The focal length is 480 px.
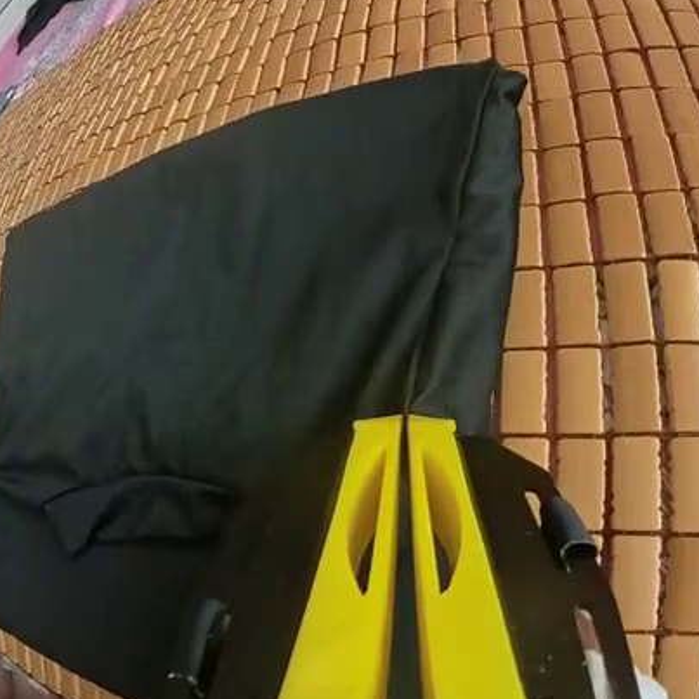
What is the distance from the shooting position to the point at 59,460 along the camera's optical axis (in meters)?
0.307

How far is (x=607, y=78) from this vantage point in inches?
9.40

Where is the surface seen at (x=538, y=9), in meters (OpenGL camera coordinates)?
(0.122, 0.241, -0.281)

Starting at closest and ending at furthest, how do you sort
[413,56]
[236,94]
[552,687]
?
1. [552,687]
2. [413,56]
3. [236,94]

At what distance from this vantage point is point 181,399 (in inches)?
10.78

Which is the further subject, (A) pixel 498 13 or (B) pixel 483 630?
(A) pixel 498 13

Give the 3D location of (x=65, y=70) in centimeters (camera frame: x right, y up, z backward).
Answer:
(-48.1, 47.8, -68.4)

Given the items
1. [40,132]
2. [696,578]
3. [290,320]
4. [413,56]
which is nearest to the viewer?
[696,578]

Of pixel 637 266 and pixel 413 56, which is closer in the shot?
pixel 637 266

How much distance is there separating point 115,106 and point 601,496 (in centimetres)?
59.3

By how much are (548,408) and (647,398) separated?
4.2 cm

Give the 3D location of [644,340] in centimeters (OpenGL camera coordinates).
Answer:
(12.4, 0.7, -18.3)

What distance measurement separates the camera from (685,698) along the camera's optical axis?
4.90 inches

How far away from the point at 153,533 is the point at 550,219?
0.274 m

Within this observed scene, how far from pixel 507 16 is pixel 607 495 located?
0.317 m

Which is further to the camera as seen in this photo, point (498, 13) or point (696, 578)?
point (498, 13)

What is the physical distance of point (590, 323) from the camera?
7.72 inches

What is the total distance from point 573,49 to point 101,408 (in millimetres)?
377

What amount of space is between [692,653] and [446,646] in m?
0.154

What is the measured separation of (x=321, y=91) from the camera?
339 millimetres

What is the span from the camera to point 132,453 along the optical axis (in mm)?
279

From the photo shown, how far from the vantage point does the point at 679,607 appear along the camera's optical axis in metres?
0.140

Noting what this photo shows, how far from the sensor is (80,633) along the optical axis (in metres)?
0.263
